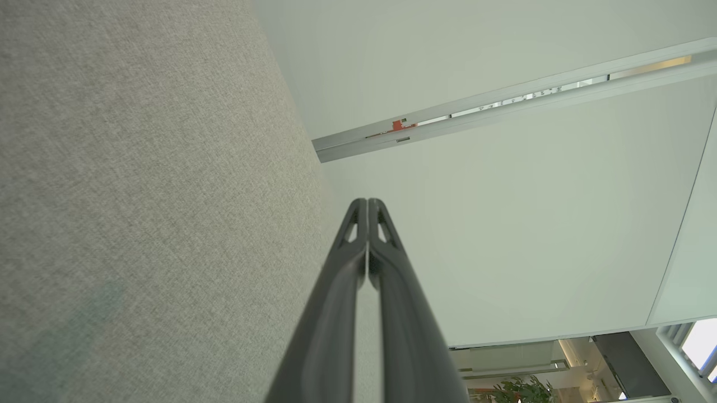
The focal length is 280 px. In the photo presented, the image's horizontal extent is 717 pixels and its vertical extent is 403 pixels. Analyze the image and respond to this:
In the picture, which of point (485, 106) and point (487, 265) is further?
point (487, 265)

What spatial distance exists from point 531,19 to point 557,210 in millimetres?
497

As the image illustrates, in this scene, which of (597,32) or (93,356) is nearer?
(93,356)

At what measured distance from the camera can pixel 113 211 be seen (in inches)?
5.32

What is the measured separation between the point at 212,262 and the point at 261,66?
228 mm

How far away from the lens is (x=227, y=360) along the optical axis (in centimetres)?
18.2

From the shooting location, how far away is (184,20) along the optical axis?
0.679 ft

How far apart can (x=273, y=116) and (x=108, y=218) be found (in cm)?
20.3

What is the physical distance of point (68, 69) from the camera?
0.415ft

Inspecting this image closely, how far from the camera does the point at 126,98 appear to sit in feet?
0.498

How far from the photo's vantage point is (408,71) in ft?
2.074

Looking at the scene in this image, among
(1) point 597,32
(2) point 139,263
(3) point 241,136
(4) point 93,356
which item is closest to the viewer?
(4) point 93,356

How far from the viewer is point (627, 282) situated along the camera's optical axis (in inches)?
33.13

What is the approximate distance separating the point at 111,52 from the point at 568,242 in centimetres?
102.8

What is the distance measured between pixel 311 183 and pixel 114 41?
0.241 m

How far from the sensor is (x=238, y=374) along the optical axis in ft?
0.615

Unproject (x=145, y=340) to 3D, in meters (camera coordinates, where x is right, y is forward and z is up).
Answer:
(-0.112, 0.138, -0.077)

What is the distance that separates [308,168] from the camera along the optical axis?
0.367 m

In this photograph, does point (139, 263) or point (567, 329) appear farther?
point (567, 329)

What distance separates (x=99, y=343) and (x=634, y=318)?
4.599ft

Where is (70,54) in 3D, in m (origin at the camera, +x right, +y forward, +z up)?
(-0.145, 0.129, 0.070)

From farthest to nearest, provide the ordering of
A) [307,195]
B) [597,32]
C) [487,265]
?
[487,265]
[597,32]
[307,195]

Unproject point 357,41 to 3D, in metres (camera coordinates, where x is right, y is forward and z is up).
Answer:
(-0.002, 0.612, 0.343)
